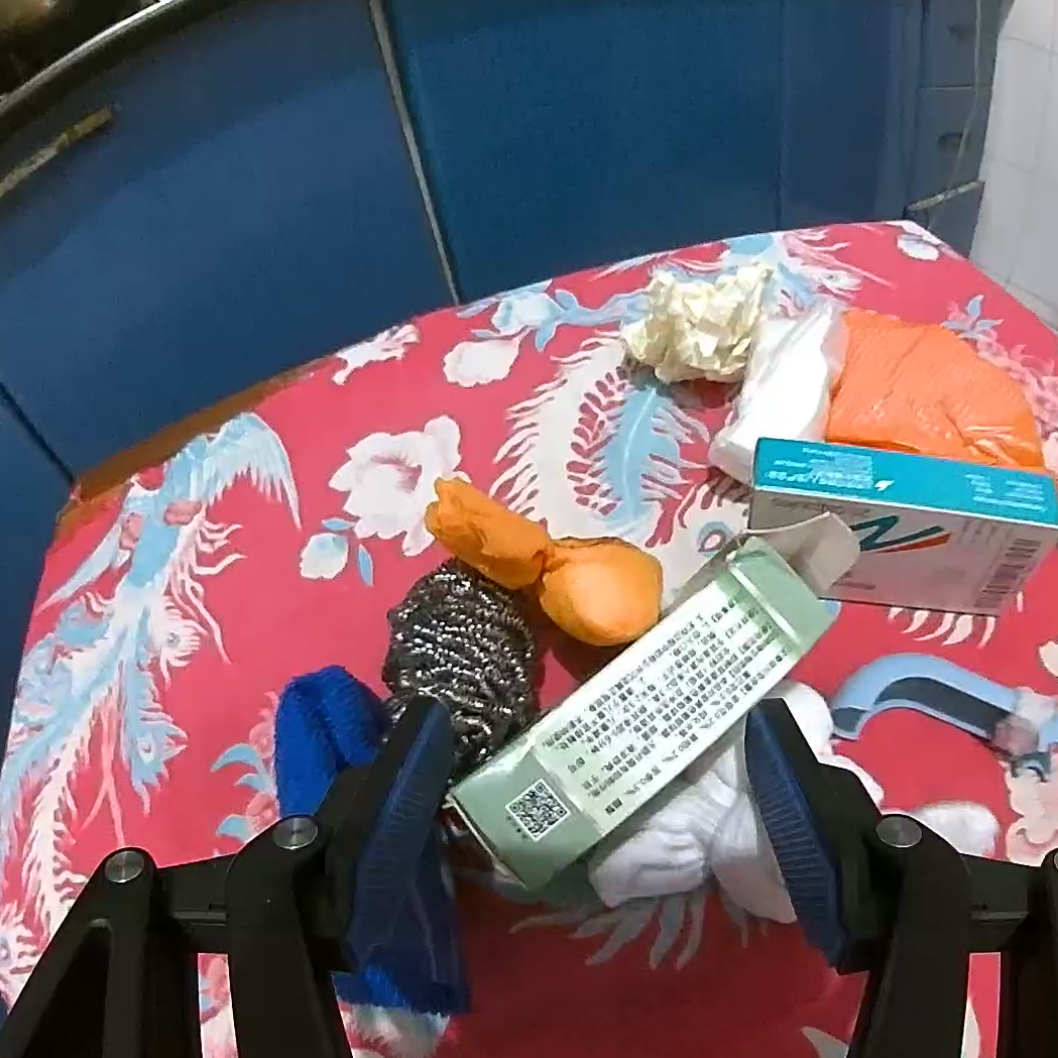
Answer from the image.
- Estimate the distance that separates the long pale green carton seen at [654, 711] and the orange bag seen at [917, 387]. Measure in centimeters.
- 16.8 centimeters.
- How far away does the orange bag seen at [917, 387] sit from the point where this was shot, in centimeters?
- 20.7 centimeters.
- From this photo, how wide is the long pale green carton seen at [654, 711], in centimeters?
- 2.5 centimeters.
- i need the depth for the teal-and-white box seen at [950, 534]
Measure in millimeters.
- 148 millimeters.
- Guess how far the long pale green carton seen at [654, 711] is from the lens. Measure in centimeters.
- 11.6 centimeters.
